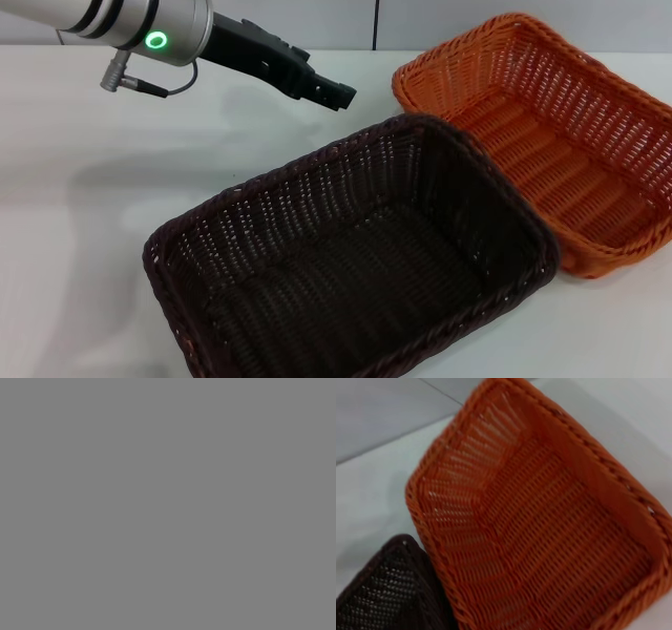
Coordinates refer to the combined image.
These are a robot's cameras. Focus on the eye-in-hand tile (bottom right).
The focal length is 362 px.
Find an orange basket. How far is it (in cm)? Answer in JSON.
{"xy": [546, 525], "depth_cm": 41.0}
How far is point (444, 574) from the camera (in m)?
0.376
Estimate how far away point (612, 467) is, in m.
0.295
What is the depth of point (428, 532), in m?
0.406
